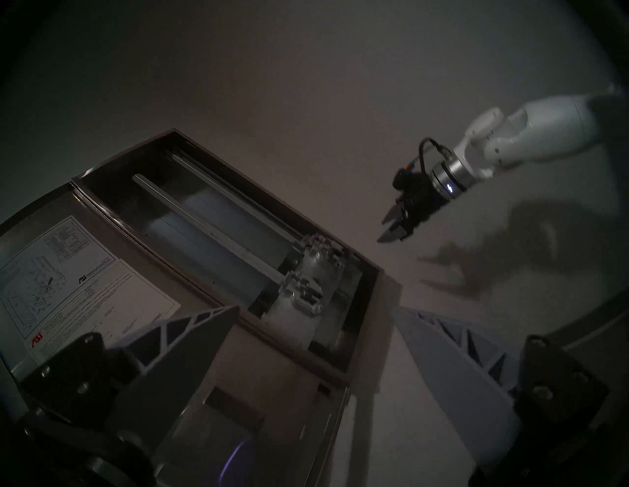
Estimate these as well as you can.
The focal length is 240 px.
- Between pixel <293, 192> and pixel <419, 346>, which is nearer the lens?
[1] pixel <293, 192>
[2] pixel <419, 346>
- 2
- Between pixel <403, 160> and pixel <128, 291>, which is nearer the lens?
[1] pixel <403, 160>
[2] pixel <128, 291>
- 2
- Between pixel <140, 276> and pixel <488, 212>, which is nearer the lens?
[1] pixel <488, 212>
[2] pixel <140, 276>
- 2
